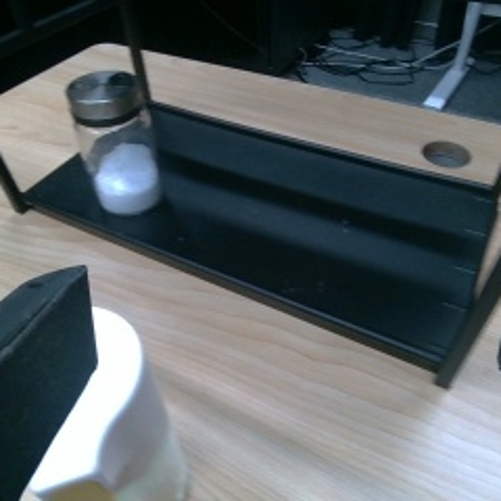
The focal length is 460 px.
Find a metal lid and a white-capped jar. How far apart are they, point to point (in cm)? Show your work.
Metal lid: at (103, 92), depth ≈ 33.0 cm
White-capped jar: at (113, 120), depth ≈ 33.2 cm
Gap across the image ≈ 2.1 cm
Depth gap = 33.2 − 33.0 = 0.2 cm
Total distance = √(gap across the image² + depth gap²) = √(2.1² + 0.2²) = 2.1 cm
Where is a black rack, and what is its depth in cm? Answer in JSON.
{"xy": [345, 234], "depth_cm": 37.1}
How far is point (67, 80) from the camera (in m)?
0.62
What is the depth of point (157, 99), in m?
0.58
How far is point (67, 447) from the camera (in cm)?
14.3
